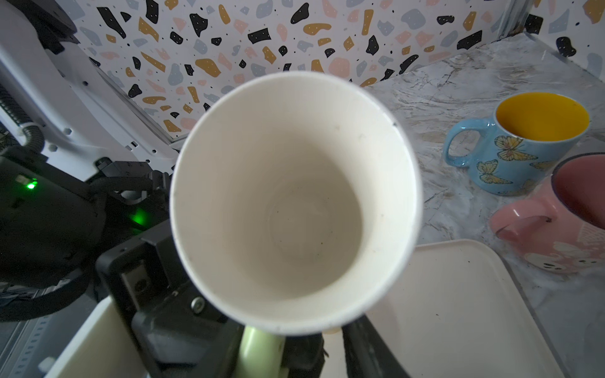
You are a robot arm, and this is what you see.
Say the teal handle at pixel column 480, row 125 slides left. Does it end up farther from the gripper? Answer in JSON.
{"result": false}

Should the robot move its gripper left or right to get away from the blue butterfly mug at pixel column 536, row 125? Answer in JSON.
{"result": "left"}

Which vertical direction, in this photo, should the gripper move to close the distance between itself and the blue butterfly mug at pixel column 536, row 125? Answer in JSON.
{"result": "up"}

